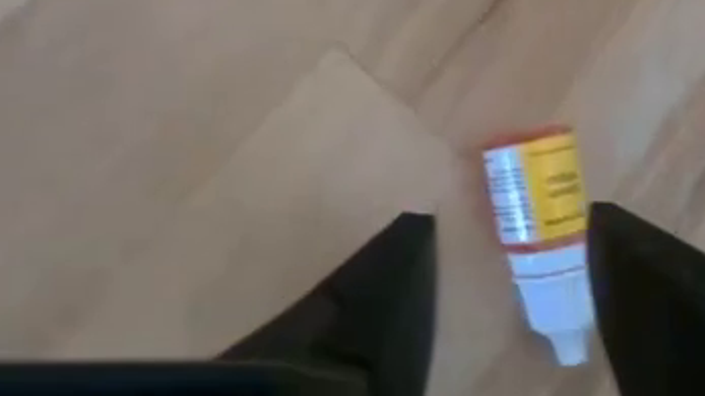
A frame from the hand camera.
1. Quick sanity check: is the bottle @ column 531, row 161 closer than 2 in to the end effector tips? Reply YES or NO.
YES
